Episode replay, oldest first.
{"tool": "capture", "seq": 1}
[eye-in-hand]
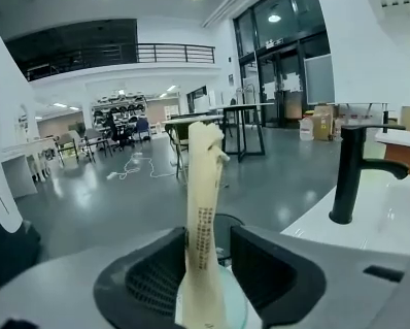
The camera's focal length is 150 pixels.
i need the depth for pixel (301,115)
4.02 meters

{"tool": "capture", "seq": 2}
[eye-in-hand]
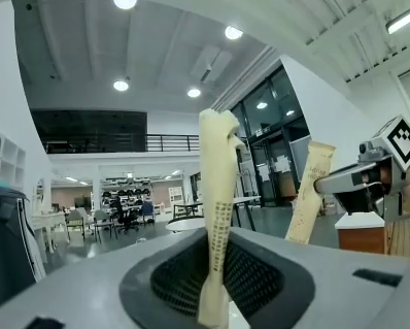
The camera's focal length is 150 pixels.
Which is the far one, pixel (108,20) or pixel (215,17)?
Pixel (108,20)

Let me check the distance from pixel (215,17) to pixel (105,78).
7.12 meters

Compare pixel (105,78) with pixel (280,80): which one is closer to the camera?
Pixel (280,80)

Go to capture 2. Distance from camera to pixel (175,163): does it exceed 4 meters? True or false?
True

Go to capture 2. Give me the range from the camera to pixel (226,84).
6.49 meters

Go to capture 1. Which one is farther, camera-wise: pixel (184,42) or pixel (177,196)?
Pixel (184,42)

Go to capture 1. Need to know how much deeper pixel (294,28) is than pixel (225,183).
1.56 meters

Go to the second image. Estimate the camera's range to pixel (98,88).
5.63 meters

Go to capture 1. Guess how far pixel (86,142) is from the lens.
3.20 meters

